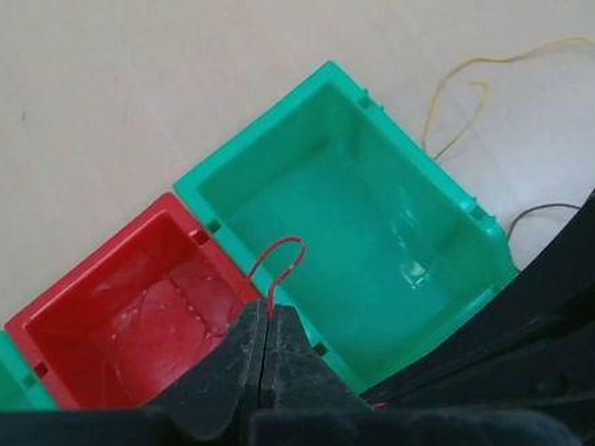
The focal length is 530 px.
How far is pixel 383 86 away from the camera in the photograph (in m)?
0.397

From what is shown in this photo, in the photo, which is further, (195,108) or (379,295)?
(195,108)

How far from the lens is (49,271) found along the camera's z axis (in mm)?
376

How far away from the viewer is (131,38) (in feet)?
1.381

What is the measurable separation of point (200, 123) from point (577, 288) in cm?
30.7

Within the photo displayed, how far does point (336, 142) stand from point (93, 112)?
0.186m

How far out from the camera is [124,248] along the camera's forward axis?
0.300 metres

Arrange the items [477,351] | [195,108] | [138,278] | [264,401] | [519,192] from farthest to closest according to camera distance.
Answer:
[195,108], [519,192], [138,278], [477,351], [264,401]

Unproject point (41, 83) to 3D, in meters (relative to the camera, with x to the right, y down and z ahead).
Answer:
(-0.199, -0.108, 0.416)

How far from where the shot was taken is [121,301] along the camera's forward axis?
352mm

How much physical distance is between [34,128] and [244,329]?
1.169 feet

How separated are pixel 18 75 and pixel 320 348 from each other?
0.324 m

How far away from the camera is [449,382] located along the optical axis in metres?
0.173

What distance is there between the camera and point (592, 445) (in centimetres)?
17.1

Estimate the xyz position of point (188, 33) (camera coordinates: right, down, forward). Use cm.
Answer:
(-8.4, -14.6, 41.9)

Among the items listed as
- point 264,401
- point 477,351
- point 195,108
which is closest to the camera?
point 264,401

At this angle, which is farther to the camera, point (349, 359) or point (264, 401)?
point (349, 359)

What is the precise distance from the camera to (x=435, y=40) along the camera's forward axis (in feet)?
1.327

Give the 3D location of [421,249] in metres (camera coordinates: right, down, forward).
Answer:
(0.084, 0.018, 0.363)

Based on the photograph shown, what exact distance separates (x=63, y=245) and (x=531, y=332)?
0.326m

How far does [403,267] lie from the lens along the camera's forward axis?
0.361 m

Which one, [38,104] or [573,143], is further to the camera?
[38,104]

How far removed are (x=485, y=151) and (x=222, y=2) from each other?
231mm
